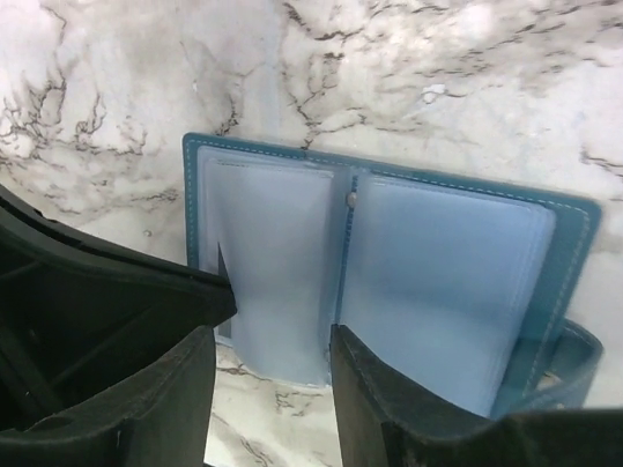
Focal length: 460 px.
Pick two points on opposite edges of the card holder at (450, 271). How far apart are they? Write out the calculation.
True size ≈ 16.0 cm
Edge pixels: (188, 247), (564, 311)
Size in pixels = √((564 − 188)² + (311 − 247)²) = 381 px
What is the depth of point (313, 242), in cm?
18.4
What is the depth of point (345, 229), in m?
0.181
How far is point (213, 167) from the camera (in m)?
0.196
